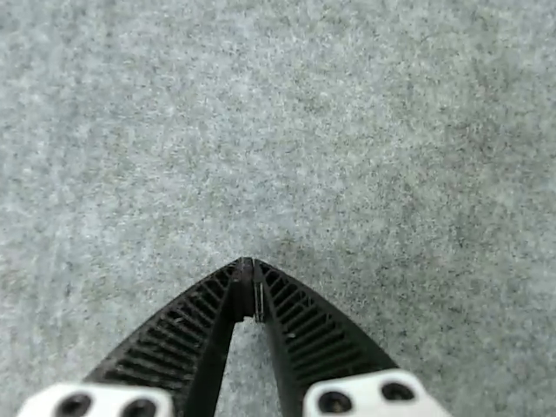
[request] What's the camera's distance to the surface at column 323, row 170, in cm? No need to be exact. Tell me briefly.
[reply] Somewhere near 15cm.
[request] What distance is there between the surface at column 30, row 345 and the surface at column 89, row 43, in cm? No need to be exact. Tell me briefly.
[reply] Around 11cm.
[request] Does the surface at column 375, row 194 sit beyond the 27cm mark from the camera?
[reply] No
[request] If I drew a straight line from the surface at column 142, row 196 to the surface at column 530, row 76, how long would it be, in cm? No need to be exact. Tell me briefly.
[reply] It comes to 15cm.
[request] What's the distance to the surface at column 30, row 345 from the camera position, in cm? No need to be exact. Tell me briefly.
[reply] The surface at column 30, row 345 sits about 14cm away.
